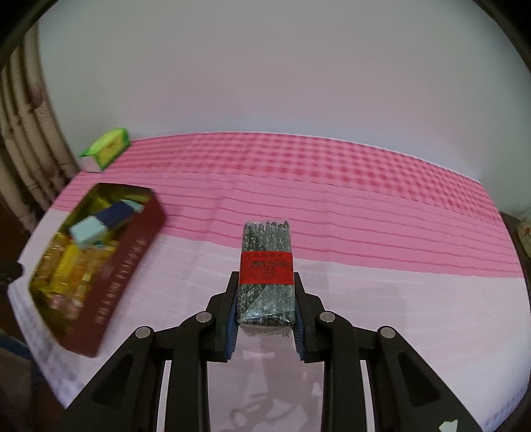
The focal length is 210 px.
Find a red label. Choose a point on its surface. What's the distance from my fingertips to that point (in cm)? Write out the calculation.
Where the fingertips would meet: at (265, 282), depth ≈ 12.9 cm
Red label: at (259, 267), depth ≈ 9.7 cm
Ahead = object depth - fingertip depth = 9.7 - 12.9 = -3.2 cm
Right of the fingertips ≈ -0.4 cm
Down from the fingertips ≈ -1.7 cm
Straight-line distance = sqrt(ahead^2 + right^2 + down^2) = sqrt((-3.2)^2 + (-0.4)^2 + (-1.7)^2) = 3.6 cm
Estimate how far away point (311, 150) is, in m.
0.360
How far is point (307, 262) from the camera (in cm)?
21.5
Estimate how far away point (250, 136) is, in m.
0.407
